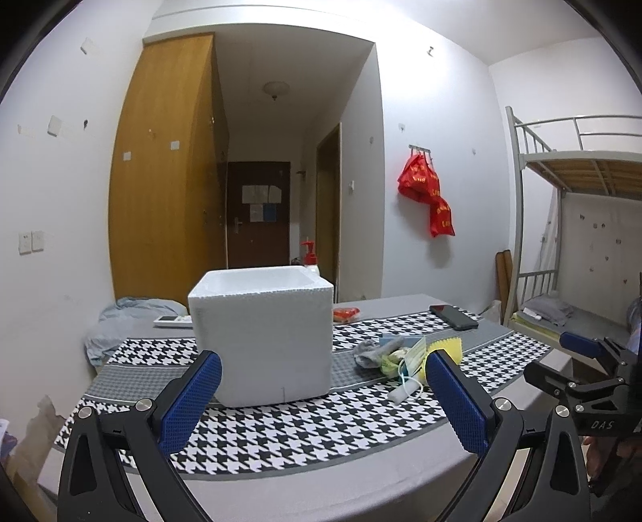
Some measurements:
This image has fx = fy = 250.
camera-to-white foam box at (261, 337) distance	282 mm.
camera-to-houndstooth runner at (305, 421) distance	278 mm.
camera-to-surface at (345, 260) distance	2269 mm.
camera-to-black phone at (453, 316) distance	594 mm.
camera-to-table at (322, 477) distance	191 mm.
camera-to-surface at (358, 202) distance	1923 mm.
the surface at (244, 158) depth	3566 mm.
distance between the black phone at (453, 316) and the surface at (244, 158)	3983 mm.
